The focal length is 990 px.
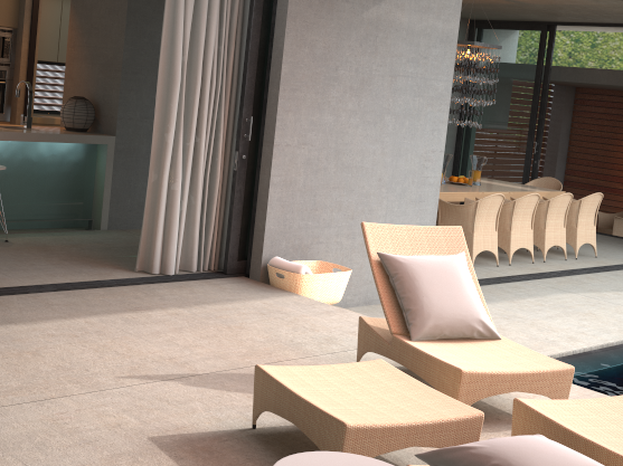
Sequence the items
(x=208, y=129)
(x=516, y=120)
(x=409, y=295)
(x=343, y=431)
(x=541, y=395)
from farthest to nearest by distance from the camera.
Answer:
(x=516, y=120) → (x=208, y=129) → (x=409, y=295) → (x=541, y=395) → (x=343, y=431)

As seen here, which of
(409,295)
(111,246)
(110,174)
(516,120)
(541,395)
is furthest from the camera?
(516,120)

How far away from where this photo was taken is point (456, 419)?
13.8ft

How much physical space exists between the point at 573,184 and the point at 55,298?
15.3 meters

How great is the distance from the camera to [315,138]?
802 centimetres

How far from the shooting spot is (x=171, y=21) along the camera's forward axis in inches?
289

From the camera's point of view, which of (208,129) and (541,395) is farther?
(208,129)

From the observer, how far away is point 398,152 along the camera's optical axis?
28.9ft

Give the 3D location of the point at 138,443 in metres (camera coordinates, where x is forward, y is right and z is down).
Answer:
(4.25, -0.74, 0.90)

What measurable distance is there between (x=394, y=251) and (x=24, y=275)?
9.28 feet

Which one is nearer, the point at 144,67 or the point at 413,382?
the point at 413,382

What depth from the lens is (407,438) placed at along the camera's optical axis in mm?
4103

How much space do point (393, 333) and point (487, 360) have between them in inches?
20.8

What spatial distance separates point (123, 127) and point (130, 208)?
79cm

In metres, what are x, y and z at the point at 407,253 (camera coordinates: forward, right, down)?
(5.85, 0.56, 0.11)

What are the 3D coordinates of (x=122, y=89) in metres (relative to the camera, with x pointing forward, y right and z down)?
(9.15, -1.78, -1.35)

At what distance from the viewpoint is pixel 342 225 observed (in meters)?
8.44

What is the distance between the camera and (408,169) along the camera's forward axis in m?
8.94

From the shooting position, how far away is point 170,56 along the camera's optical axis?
7.36 meters

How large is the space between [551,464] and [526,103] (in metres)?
13.8

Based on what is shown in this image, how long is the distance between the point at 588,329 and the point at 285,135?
3.30m

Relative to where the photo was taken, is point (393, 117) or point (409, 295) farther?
point (393, 117)

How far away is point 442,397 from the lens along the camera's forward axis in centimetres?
447
